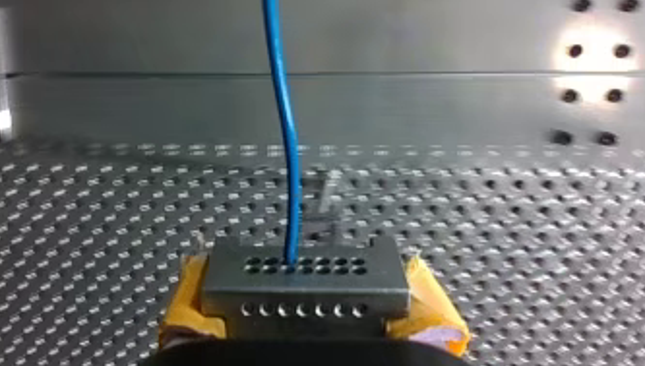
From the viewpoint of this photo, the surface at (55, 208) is 45.8 centimeters away.
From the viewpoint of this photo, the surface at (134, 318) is 48.0 centimeters away.
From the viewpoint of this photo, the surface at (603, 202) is 43.5 centimeters away.
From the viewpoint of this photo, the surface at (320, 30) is 41.5 centimeters away.
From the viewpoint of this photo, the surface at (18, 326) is 48.5 centimeters away.
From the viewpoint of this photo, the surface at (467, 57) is 41.5 centimeters away.
